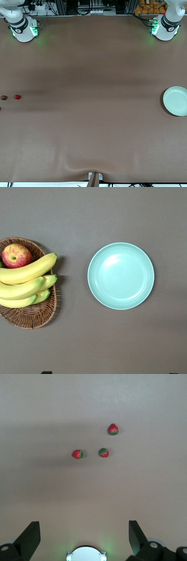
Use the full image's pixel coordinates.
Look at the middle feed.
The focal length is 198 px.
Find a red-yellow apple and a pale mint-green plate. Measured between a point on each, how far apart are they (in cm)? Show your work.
Red-yellow apple: pixel (16, 255), depth ≈ 53.2 cm
Pale mint-green plate: pixel (120, 276), depth ≈ 60.6 cm
Difference in the image plane ≈ 28.6 cm
Depth difference = 60.6 - 53.2 = 7.4 cm
Straight-line distance = √(difference in the image plane² + depth difference²) = √(28.6² + 7.4²) = 29.5 cm
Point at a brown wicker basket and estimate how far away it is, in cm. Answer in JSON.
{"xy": [25, 313], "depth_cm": 64.1}
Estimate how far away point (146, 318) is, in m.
0.64
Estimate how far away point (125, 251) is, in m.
0.58
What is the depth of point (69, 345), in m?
0.67
